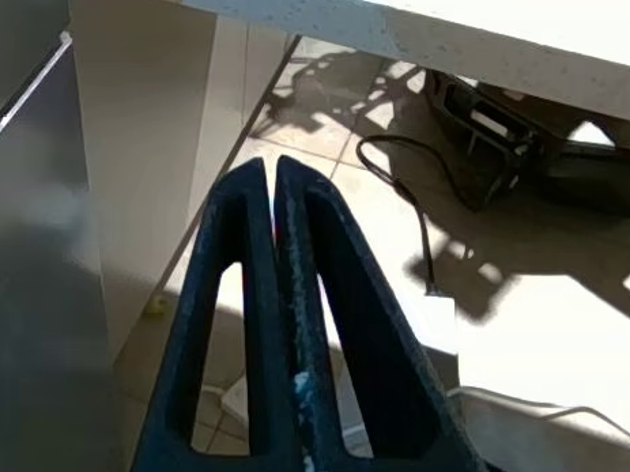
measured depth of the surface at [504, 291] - 5.1 feet
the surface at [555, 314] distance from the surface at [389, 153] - 1.5 feet
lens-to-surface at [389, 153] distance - 5.8 feet
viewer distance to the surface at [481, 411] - 4.5 feet
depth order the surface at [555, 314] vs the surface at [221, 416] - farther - the surface at [555, 314]
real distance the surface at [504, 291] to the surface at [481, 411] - 0.8 feet
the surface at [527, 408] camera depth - 4.5 feet
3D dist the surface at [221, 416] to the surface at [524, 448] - 1.5 feet
